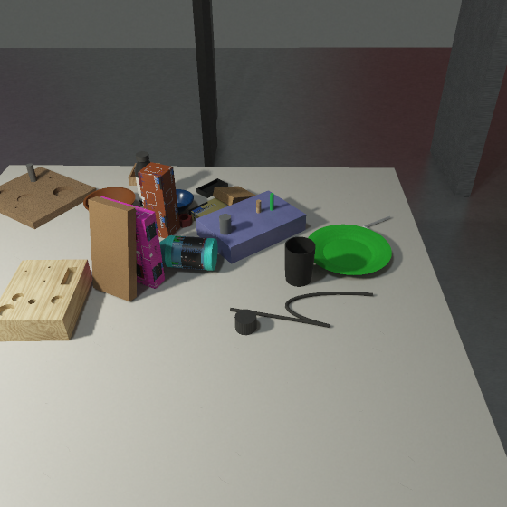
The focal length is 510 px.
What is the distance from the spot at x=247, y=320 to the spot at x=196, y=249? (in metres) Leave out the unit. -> 0.201
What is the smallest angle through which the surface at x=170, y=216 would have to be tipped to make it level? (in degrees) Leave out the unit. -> 89
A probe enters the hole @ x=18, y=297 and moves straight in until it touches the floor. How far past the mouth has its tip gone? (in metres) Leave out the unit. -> 0.008
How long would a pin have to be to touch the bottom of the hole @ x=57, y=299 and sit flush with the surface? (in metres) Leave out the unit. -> 0.007
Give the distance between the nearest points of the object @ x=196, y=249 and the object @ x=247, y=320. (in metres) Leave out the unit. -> 0.140
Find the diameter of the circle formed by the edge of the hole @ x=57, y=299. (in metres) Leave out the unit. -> 0.022
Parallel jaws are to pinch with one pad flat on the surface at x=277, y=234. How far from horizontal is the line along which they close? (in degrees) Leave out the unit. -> 0
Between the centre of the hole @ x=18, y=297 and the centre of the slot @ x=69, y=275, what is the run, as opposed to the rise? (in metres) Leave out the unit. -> 0.094
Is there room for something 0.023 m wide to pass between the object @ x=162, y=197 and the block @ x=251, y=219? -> Yes
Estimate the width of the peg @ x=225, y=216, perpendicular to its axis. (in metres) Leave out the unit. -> 0.025
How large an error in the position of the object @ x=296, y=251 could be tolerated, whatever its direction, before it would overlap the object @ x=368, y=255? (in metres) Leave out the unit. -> 0.018
